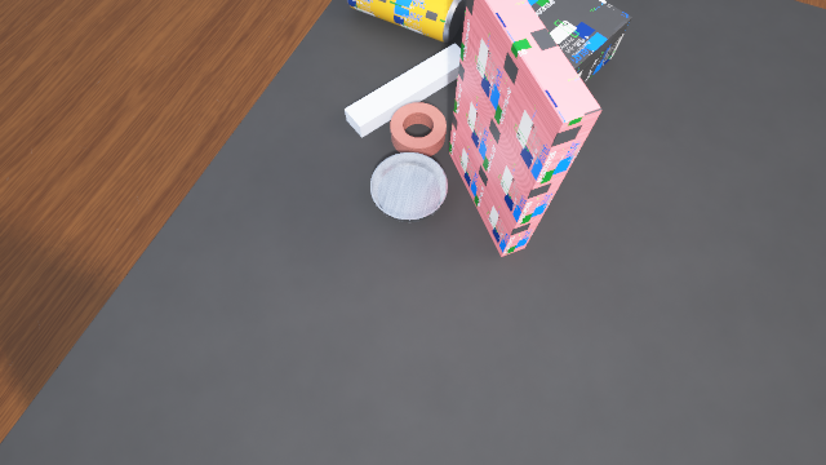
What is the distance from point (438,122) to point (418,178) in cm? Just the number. 6.5
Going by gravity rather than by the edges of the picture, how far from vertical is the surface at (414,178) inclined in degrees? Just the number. 90
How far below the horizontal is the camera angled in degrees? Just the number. 66
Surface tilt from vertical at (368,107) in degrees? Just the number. 90
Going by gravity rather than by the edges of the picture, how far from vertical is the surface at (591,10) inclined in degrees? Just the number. 90
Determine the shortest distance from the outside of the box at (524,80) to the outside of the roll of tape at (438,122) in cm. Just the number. 1.0
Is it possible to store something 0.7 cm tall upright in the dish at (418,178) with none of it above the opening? Yes
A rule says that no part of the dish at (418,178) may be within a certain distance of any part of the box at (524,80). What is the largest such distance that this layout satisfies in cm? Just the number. 1.9
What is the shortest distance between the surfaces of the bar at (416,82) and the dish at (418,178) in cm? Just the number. 4.8
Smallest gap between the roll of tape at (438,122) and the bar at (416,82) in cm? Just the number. 0.6
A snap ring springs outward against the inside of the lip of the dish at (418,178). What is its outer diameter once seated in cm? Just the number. 7.3
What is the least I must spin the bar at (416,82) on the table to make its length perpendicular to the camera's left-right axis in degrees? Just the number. 53
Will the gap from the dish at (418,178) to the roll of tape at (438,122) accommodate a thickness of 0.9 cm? No
